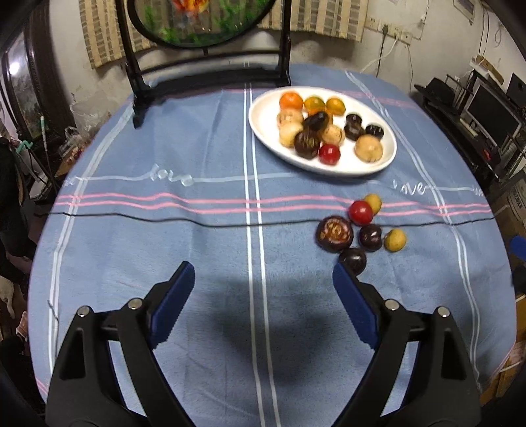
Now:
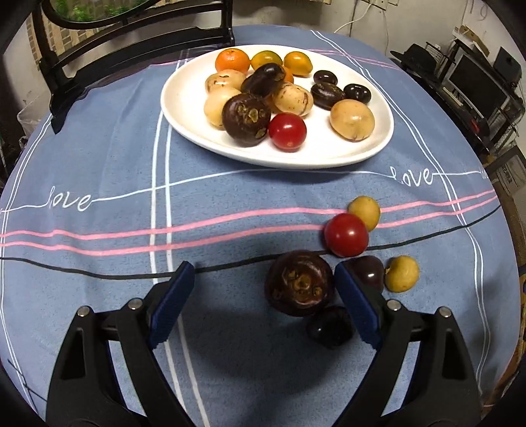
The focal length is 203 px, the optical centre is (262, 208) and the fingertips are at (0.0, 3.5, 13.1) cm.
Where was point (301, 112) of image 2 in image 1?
[337, 142]
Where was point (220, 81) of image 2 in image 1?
[288, 118]
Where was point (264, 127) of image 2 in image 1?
[316, 149]
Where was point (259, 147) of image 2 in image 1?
[313, 161]
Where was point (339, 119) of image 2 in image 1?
[360, 148]
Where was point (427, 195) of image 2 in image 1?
[419, 200]
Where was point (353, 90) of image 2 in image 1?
[371, 129]
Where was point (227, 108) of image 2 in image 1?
[297, 137]
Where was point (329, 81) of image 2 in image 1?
[356, 122]
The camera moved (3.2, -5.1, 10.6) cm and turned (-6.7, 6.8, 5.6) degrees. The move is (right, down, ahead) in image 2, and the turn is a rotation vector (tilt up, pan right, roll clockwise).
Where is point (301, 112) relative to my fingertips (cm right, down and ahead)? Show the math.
Same point in image 1: (337, 142)
Lens distortion: small
With the camera's turn undone = (337, 142) rotated by (6.7, -6.8, -5.6) degrees = (306, 111)
Parallax in x = 306 - 301 = 5 px, too small to triangulate
Depth: about 17.5 cm
Right of the camera: about 3.7 cm
Down from the camera: about -9.1 cm
From the fingertips = (right, down, depth) - fingertips = (3.7, -9.1, 17.5) - (0.0, 3.5, 13.1) = (3.7, -12.6, 4.4) cm
Between the fingers? no
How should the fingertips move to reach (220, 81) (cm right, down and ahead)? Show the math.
Same point in image 1: (288, 118)
Lens distortion: too large to triangulate
Depth: about 17.1 cm
Right of the camera: about -4.3 cm
Down from the camera: about -12.8 cm
From the fingertips = (right, down, depth) - fingertips = (-4.3, -12.8, 17.1) - (0.0, 3.5, 13.1) = (-4.3, -16.3, 4.0) cm
Between the fingers? no
